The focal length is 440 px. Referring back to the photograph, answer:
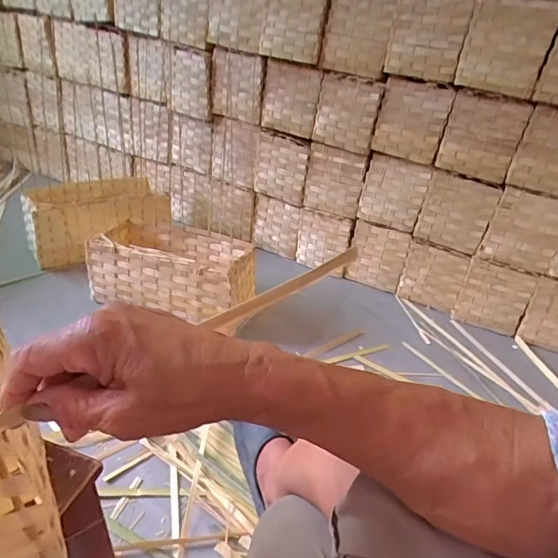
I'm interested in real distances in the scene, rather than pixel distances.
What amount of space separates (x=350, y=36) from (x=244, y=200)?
2.081ft

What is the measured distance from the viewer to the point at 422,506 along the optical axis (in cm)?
24.5

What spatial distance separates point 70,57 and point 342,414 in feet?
6.780

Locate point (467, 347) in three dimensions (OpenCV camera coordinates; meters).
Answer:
(0.545, 0.197, 1.273)

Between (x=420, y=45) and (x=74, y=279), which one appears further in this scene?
(x=74, y=279)

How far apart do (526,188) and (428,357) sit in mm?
505

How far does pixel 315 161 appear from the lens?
1.438 meters

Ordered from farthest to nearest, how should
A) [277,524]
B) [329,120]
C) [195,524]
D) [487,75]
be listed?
[329,120], [487,75], [195,524], [277,524]

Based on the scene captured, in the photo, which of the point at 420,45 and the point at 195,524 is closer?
the point at 195,524

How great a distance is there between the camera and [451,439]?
24.2cm

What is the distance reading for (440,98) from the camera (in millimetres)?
1131

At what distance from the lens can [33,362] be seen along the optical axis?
0.231 meters

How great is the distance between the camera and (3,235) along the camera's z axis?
153.9 cm

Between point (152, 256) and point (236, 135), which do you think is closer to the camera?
point (152, 256)

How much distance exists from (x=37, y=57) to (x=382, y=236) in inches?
65.64

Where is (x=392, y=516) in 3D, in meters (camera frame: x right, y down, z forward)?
(0.066, 0.138, 0.256)

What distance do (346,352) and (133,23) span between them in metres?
1.445

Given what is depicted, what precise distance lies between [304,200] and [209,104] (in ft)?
1.675

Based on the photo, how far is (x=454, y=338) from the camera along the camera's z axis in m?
1.308

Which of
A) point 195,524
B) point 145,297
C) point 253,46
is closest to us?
point 195,524

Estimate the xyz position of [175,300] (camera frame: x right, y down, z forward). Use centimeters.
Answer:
(-27.7, 5.6, 117.7)

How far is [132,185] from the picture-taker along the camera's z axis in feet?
5.208

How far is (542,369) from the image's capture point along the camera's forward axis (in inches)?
47.71
